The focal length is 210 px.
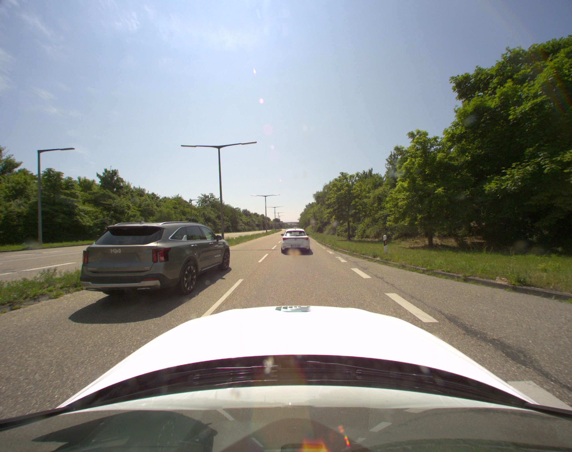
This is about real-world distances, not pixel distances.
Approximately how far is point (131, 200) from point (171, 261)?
1788 inches

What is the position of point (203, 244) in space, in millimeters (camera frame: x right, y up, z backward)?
(-2371, -541, -5862)

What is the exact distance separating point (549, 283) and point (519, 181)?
745 centimetres

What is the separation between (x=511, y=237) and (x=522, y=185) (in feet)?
13.5

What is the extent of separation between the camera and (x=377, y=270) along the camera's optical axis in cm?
744

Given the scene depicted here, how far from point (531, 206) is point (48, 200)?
4007cm

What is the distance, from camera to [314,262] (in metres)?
9.27

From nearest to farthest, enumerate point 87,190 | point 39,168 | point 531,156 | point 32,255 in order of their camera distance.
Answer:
point 531,156
point 32,255
point 39,168
point 87,190

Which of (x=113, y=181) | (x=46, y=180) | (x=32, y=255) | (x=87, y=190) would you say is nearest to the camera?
(x=32, y=255)

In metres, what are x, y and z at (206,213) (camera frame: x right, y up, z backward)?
(-25.62, 3.39, -65.46)

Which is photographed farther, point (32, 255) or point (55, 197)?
point (55, 197)

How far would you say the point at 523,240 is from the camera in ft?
39.8

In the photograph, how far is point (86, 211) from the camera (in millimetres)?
27288

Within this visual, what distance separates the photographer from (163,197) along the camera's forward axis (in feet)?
182

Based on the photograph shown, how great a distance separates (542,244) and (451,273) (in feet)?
34.3

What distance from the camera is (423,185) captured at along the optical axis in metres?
13.1

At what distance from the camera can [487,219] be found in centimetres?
1199

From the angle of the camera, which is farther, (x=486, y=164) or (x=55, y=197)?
(x=55, y=197)

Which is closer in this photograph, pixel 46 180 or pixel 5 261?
pixel 5 261

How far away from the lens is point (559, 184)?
9740mm

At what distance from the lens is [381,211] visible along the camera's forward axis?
22331 millimetres

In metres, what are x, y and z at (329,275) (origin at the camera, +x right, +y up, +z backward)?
(1.22, -1.57, -6.62)

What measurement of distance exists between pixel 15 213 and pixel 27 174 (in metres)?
10.3
